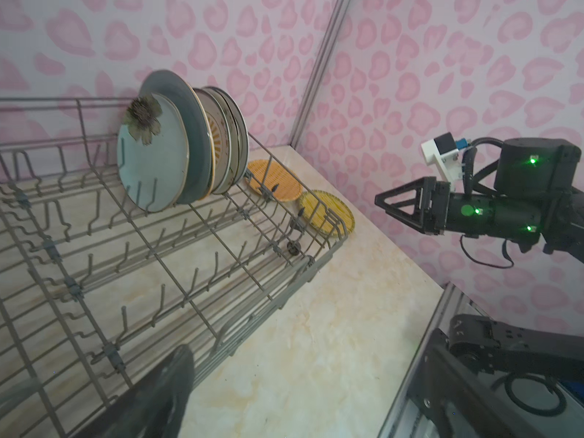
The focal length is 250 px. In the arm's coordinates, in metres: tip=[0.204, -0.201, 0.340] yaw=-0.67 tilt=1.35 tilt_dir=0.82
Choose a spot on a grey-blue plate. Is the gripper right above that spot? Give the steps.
Grey-blue plate: at (196, 144)
Going straight down, the gripper lands: below the image
Error right in the image ≈ -0.138 m
Error up in the image ≈ 0.350 m
Image right, in the arm's axes = (cos(yaw), sin(yaw)) = (cos(-0.67), sin(-0.67)) = (0.784, -0.621)
Image up, in the arm's axes = (-sin(yaw), cos(yaw)) = (0.621, 0.784)
Move = error right × image right + error up × image up = -0.138 × (0.784, -0.621) + 0.350 × (0.621, 0.784) = (0.109, 0.360) m
Target = tip + move = (0.204, -0.201) + (0.109, 0.360) = (0.313, 0.159) m
Distance to move = √(0.109² + 0.360²) = 0.376 m
Lined up (within 0.02 m)? 0.376 ≥ 0.02, so no
